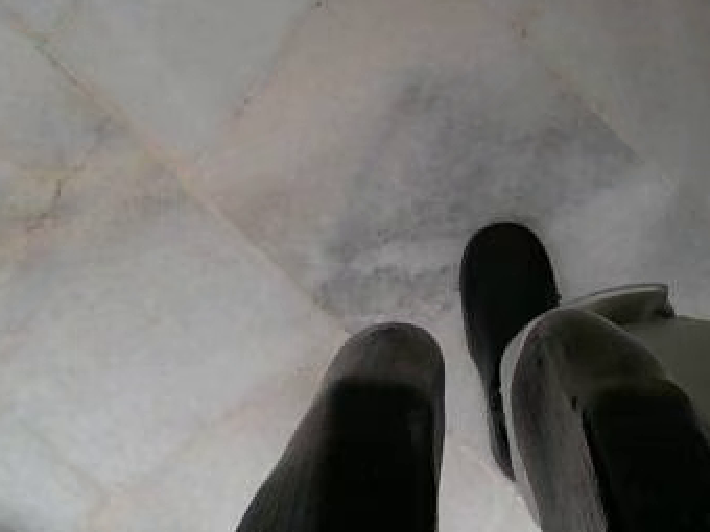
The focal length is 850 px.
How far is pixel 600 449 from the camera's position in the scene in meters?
0.066

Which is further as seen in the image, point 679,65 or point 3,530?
point 3,530

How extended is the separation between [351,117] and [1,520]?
17.55 inches

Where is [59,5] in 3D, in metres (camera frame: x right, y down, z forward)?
(-0.233, -0.207, 0.698)

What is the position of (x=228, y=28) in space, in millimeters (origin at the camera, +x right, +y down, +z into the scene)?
(-98, -188, 684)

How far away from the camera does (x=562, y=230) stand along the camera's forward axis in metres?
0.654

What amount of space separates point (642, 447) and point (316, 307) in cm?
61.4

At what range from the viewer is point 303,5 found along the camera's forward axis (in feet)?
2.222

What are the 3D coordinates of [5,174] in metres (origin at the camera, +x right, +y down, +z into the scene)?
(-0.279, -0.073, 0.704)

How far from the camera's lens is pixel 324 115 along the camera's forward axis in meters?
0.668

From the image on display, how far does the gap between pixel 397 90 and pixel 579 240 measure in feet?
0.602

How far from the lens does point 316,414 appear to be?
80 mm

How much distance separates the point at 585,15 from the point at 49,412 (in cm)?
53.4

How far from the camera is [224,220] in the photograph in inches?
26.84

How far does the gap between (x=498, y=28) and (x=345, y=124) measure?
0.457ft

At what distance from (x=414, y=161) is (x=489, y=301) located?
0.124 m

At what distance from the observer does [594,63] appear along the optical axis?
0.646 m

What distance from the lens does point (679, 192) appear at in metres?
0.642

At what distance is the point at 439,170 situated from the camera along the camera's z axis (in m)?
0.659
